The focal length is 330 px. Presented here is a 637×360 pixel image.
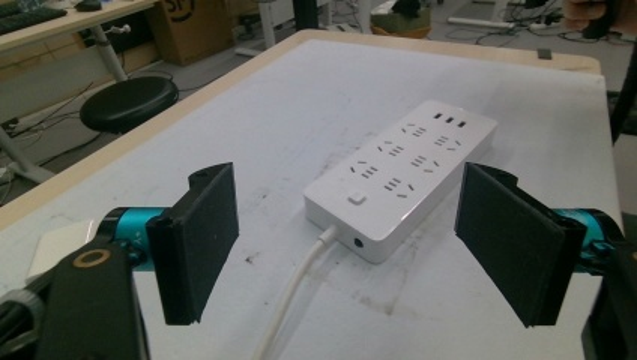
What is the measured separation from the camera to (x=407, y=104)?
445 millimetres

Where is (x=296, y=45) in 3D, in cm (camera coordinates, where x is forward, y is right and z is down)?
(66.9, -4.5, -27.7)

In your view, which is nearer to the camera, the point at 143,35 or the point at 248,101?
the point at 248,101

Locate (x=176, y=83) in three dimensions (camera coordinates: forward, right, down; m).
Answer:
(2.194, -0.961, -0.656)

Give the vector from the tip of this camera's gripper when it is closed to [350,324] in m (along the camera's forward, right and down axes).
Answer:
(0.112, 0.013, 0.093)

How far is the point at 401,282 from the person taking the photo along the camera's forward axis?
247 mm

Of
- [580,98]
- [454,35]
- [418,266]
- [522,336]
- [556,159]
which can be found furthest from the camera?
[454,35]

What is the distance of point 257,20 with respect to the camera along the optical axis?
9.398 ft

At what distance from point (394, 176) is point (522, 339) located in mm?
150

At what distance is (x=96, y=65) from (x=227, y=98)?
61.66 inches

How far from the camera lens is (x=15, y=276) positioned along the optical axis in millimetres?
278

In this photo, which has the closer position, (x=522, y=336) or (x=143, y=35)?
(x=522, y=336)

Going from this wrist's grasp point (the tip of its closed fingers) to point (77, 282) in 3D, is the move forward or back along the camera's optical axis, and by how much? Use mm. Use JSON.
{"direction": "back", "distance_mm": 57}

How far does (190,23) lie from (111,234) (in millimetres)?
2649

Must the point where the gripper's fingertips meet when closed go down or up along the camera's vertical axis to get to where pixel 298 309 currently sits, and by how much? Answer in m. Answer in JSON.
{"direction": "down", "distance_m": 0.087}

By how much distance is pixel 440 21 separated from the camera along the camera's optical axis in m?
2.764

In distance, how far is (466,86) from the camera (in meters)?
0.473

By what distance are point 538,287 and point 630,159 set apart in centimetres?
156.5

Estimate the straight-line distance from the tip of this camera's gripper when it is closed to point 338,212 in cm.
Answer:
15.2

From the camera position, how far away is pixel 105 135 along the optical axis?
5.603 feet

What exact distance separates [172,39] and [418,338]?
2.592 metres

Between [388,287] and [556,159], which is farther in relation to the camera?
[556,159]

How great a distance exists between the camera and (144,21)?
232.0cm

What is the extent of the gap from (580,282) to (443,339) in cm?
11.5

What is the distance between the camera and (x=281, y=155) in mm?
379

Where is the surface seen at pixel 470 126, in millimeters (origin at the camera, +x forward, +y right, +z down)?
(342, 160, -56)

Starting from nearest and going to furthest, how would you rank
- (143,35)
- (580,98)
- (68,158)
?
(580,98)
(68,158)
(143,35)
